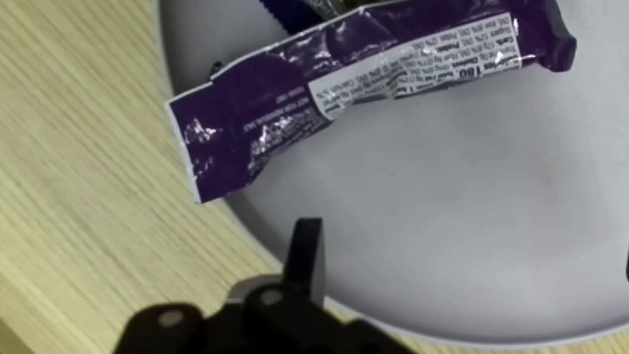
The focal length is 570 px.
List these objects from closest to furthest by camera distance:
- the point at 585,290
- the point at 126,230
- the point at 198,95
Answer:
the point at 198,95
the point at 585,290
the point at 126,230

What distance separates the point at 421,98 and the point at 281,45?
6.1 cm

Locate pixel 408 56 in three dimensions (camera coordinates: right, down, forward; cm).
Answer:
(3.1, -3.9, 18.2)

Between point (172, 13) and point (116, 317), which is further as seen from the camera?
point (116, 317)

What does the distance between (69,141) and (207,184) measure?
0.073 meters

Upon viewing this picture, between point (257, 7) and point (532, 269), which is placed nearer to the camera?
point (257, 7)

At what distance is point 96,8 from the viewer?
8.90 inches

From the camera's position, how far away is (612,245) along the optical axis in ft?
0.755

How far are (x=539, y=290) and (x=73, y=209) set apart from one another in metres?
0.204

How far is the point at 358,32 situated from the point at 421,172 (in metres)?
0.070

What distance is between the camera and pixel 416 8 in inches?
7.29

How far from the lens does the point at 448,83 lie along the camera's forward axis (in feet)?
0.625

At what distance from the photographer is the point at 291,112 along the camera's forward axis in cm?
19.2

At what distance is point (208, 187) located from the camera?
21.0 cm

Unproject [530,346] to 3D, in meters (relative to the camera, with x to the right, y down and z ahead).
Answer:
(0.092, 0.072, 0.234)

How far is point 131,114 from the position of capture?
0.782 ft

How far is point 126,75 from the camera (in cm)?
23.3

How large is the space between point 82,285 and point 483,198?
0.598 feet

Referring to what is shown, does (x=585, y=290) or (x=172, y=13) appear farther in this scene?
(x=585, y=290)

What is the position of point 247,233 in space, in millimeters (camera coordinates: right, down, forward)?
(-26, 23, 229)

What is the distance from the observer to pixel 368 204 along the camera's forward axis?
237 mm

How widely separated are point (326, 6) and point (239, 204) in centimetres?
8.4

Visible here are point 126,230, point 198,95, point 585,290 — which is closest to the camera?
point 198,95
